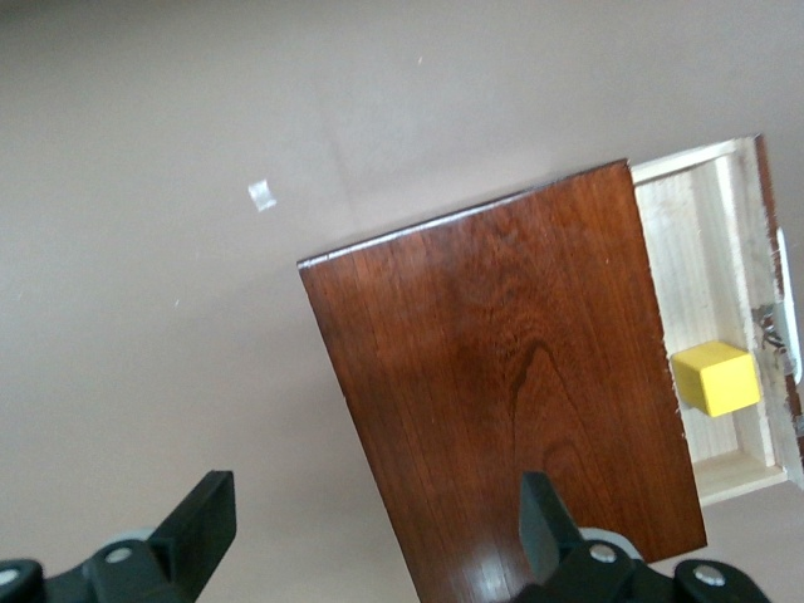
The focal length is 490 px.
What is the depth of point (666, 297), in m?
0.466
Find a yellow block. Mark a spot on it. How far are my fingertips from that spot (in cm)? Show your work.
Where the fingertips would meet: pixel (375, 491), depth ≈ 16.4 cm
Yellow block: pixel (716, 378), depth ≈ 43.3 cm
Ahead = object depth − fingertip depth = 43.3 − 16.4 = 26.9 cm
Right of the fingertips ≈ 28.9 cm
Down from the fingertips ≈ 0.2 cm
Straight-line distance = √(ahead² + right² + down²) = √(26.9² + 28.9² + 0.2²) = 39.5 cm
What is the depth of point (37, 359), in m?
0.590
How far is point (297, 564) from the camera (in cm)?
65.4
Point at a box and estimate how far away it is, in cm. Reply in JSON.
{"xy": [504, 376], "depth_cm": 38.4}
